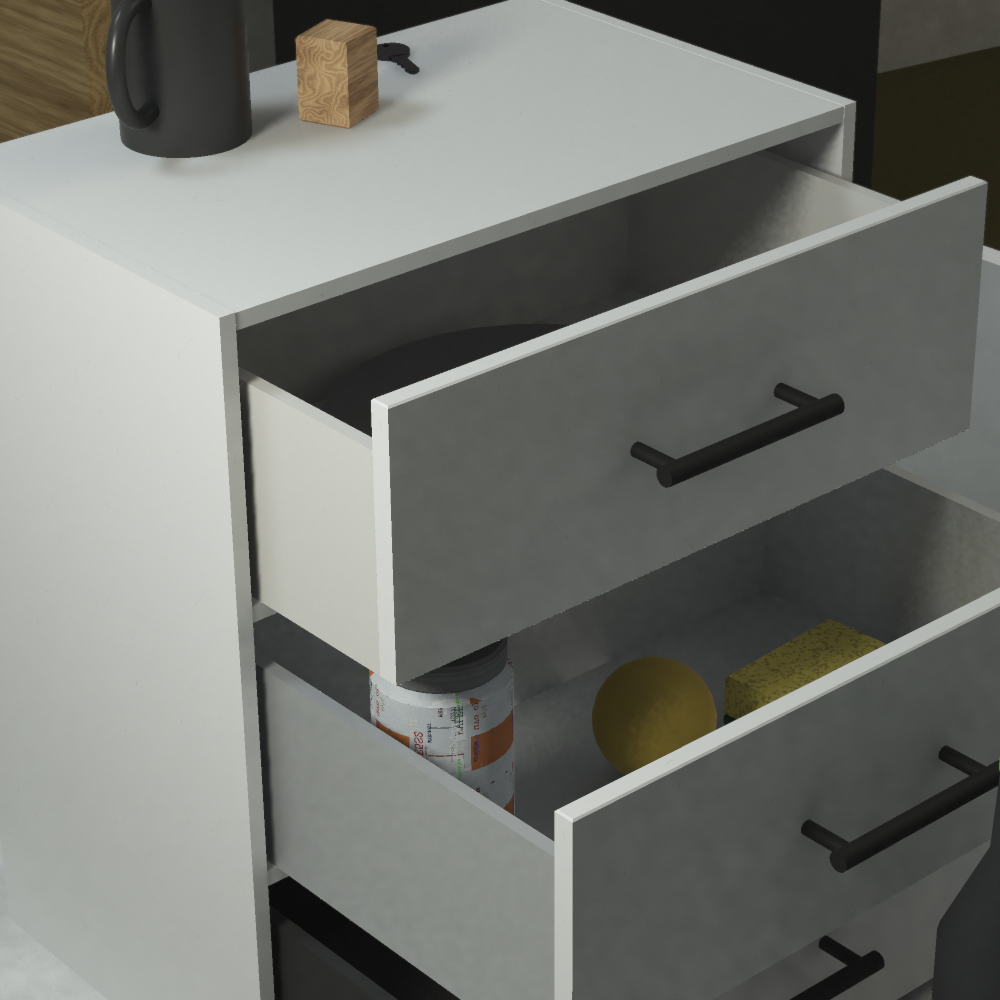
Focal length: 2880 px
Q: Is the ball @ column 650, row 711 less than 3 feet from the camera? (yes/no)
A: No.
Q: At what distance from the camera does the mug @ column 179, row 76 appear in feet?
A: 4.9
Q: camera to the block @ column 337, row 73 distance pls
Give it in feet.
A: 5.0
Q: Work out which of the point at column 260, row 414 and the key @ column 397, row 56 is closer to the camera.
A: point at column 260, row 414
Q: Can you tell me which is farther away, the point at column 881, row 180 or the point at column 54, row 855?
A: point at column 881, row 180
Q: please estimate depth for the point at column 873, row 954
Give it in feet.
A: 5.1
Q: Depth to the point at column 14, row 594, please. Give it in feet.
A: 5.2
